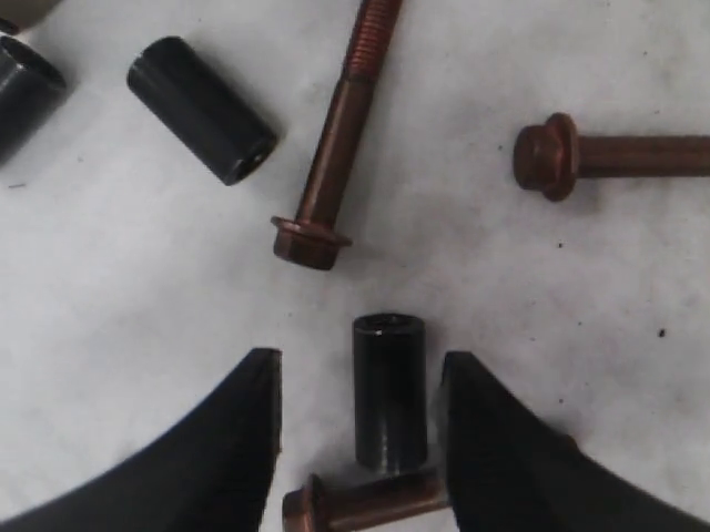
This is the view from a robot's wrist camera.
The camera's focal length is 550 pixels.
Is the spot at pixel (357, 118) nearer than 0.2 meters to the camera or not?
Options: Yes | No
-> Yes
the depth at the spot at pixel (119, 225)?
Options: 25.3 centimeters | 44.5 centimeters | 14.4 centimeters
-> 14.4 centimeters
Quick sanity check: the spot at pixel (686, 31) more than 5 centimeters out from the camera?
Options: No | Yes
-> Yes
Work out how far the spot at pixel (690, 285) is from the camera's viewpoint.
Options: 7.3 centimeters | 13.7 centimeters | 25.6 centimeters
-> 13.7 centimeters
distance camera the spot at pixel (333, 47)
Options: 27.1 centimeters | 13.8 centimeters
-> 13.8 centimeters
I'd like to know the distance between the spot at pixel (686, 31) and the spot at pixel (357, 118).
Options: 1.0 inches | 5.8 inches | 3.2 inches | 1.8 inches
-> 3.2 inches
